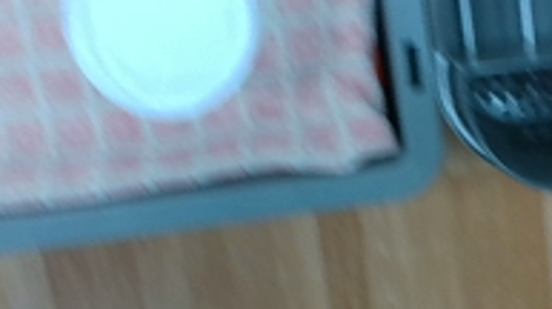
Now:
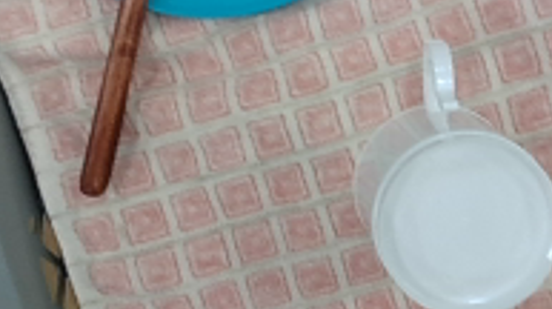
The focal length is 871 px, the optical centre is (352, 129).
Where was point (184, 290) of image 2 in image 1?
out of view
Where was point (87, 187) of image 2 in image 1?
out of view
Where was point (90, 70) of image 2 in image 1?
out of view
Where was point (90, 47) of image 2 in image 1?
out of view
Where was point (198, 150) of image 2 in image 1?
out of view
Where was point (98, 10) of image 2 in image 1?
out of view
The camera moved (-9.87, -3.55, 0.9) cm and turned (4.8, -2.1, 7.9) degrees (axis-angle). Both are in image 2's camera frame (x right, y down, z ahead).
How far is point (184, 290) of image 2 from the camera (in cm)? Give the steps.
Same point in image 1: out of view, so can't triangulate
Depth by eye ≈ 39.1 cm
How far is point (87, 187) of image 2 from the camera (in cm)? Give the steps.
Same point in image 1: out of view, so can't triangulate
Depth by eye ≈ 37.4 cm
